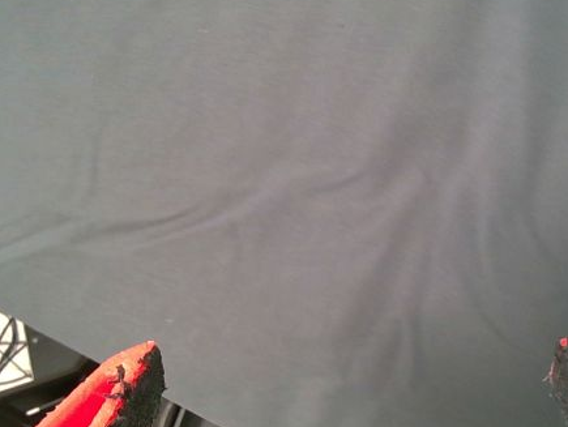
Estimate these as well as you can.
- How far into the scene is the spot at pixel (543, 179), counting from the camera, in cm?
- 19.0 cm
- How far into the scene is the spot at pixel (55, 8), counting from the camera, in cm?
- 23.4 cm
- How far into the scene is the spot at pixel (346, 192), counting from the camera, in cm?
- 21.1 cm
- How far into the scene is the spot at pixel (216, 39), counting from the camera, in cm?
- 21.7 cm
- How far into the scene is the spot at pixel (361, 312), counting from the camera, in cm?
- 21.7 cm
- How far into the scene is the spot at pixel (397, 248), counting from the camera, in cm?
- 20.9 cm
